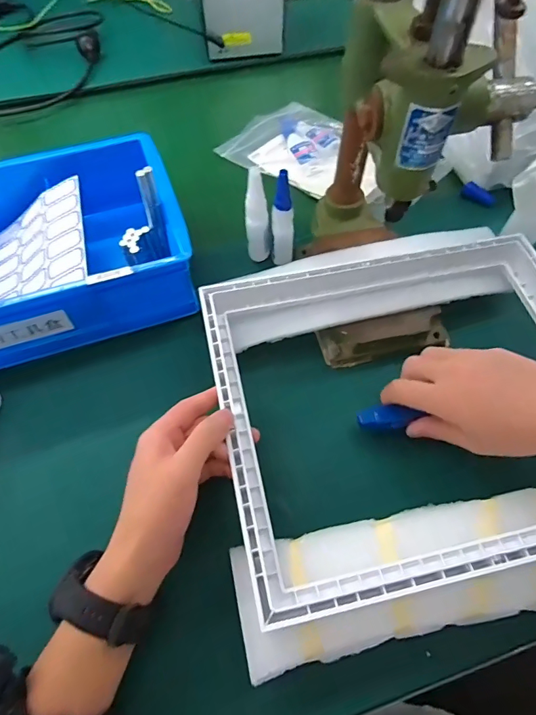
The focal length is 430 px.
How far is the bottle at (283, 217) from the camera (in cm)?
45.4
